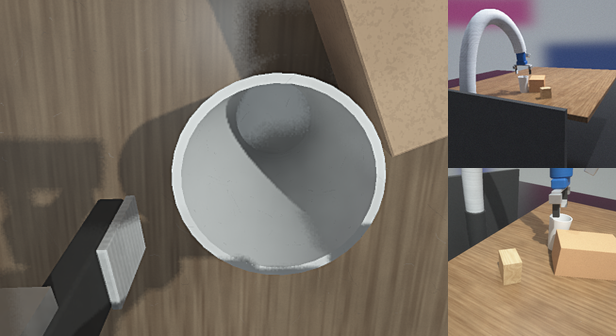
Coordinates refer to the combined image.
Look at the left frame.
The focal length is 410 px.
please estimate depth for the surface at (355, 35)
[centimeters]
13.4 cm
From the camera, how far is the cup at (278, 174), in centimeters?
21.2 cm
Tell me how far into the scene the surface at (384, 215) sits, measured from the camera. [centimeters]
24.8 cm
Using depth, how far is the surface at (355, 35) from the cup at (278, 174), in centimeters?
9.3 cm
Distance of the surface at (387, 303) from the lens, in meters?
0.268 m
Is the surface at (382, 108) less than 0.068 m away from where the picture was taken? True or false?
false
